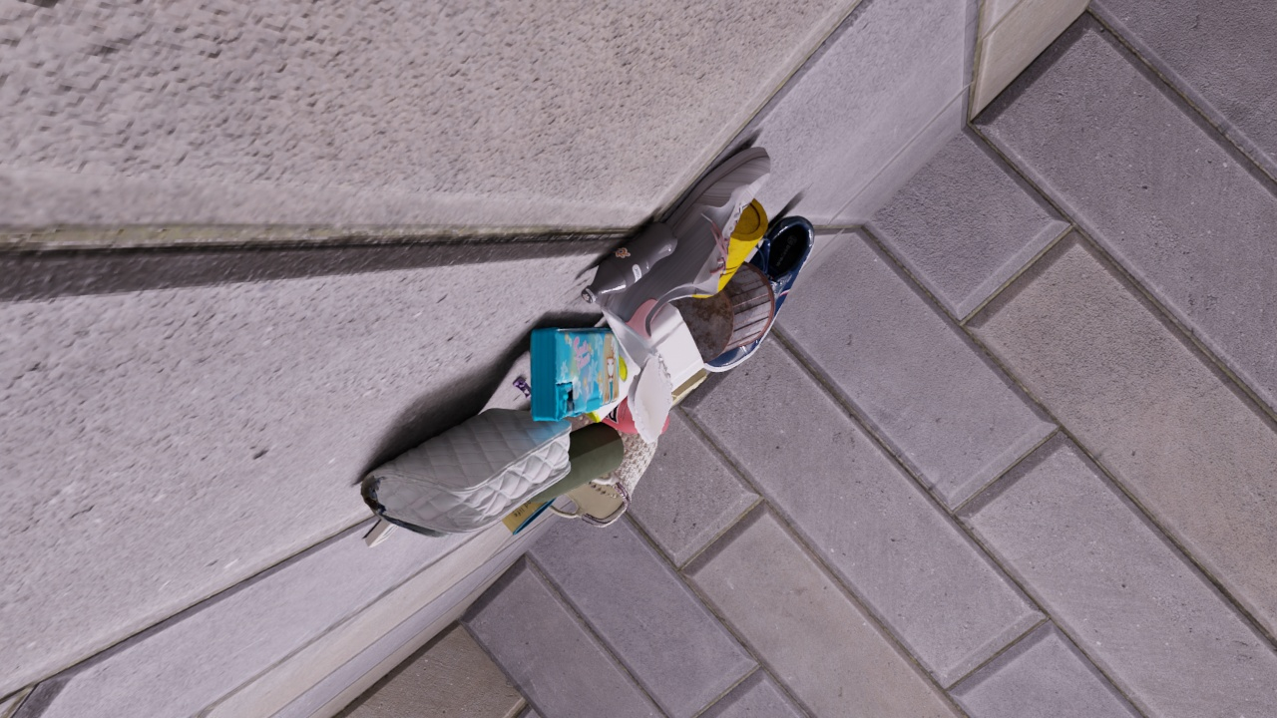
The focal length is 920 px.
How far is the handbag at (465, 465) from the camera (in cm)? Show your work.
Opposite edges: (382, 519), (568, 422)
True span ≈ 21.0 cm
Apparent span = √((568 − 382)² + (519 − 422)²) = 210 px
Distance from the camera = focal length × true span ÷ apparent span = 920 × 21.0 ÷ 210 = 92.0 cm
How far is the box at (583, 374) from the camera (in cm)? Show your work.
Opposite edges: (529, 376), (626, 376)
True span ≈ 10.6 cm
Apparent span = 626 − 529 = 97 px
Distance from the camera = focal length × true span ÷ apparent span = 920 × 10.6 ÷ 97 = 100.5 cm
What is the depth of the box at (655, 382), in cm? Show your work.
Opposite edges: (612, 310), (647, 442)
True span ≈ 15.2 cm
Apparent span = √((647 − 612)² + (442 − 310)²) = 137 px
Distance from the camera = focal length × true span ÷ apparent span = 920 × 15.2 ÷ 137 = 102.1 cm
